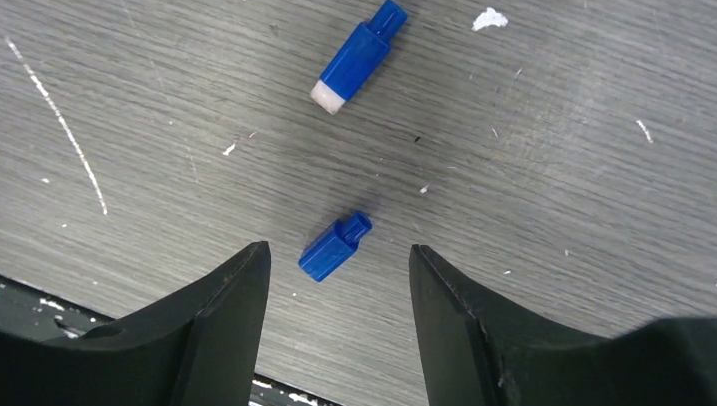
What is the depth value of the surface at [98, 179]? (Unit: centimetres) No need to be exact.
roughly 19 cm
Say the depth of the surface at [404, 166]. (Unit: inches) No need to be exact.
roughly 6 in
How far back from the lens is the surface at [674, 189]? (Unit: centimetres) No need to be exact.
roughly 15 cm
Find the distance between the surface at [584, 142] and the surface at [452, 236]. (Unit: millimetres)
roughly 58 mm
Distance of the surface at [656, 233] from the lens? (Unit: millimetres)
roughly 161 mm
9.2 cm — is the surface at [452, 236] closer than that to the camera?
no
